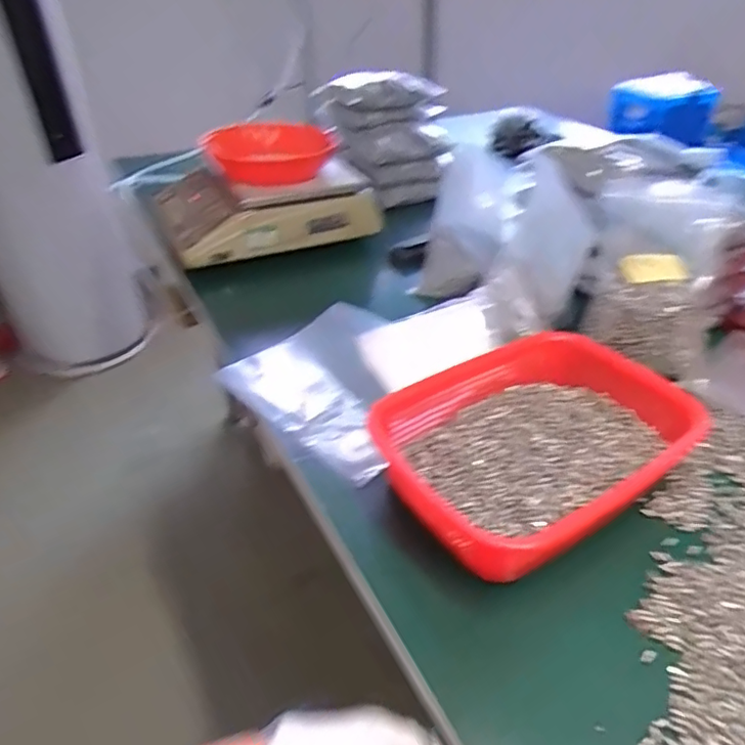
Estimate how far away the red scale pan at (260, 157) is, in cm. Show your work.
Opposite edges: (201, 147), (335, 147)
Real size ≈ 23.7 cm
Apparent size = 335 - 201 = 134 px
Focal length ≈ 590 px
Distance = focal length * real size / apparent size = 590 * 23.7 / 134 = 104.4 cm
